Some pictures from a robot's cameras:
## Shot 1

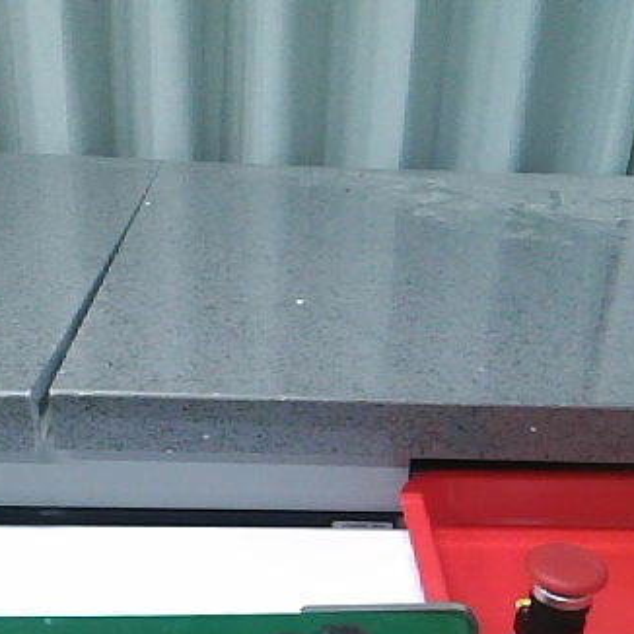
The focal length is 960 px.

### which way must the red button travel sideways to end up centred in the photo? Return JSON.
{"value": "left"}

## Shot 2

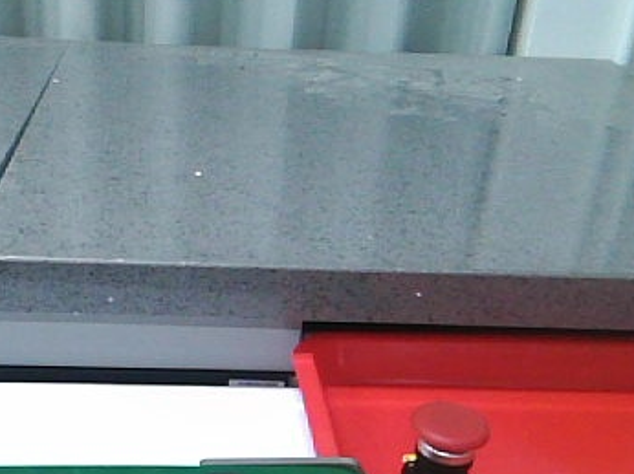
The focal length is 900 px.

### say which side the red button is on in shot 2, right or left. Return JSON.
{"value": "right"}

